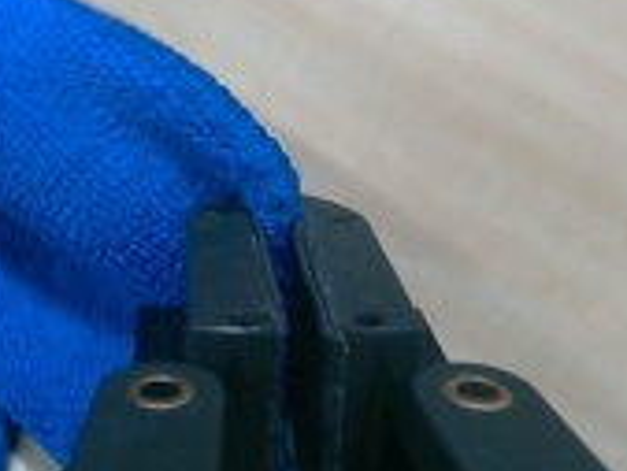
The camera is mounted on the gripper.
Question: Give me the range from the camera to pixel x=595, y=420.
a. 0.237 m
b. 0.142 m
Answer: b. 0.142 m

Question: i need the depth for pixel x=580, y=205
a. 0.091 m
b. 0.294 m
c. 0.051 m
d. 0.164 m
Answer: d. 0.164 m

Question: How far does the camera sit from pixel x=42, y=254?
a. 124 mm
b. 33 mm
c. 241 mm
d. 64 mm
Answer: a. 124 mm

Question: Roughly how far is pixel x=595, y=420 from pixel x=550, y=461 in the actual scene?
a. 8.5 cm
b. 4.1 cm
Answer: a. 8.5 cm

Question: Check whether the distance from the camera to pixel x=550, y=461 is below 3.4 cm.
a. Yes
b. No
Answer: b. No

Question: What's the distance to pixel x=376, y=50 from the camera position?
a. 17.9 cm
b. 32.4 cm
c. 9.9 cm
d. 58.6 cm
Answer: a. 17.9 cm

